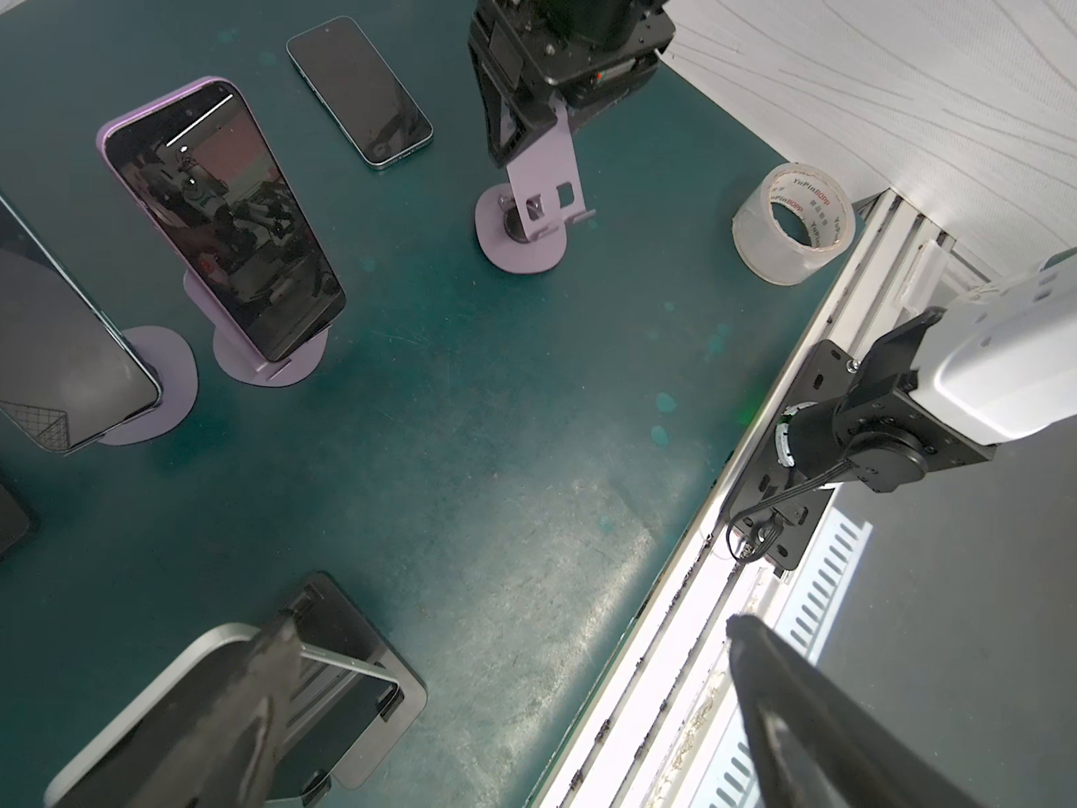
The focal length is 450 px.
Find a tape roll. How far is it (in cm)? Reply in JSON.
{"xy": [796, 186], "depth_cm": 43.7}
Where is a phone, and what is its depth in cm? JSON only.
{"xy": [347, 74], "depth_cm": 42.4}
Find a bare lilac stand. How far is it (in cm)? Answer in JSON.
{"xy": [544, 166], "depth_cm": 33.4}
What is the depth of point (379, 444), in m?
0.352
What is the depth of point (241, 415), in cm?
34.2
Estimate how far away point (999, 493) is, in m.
0.419
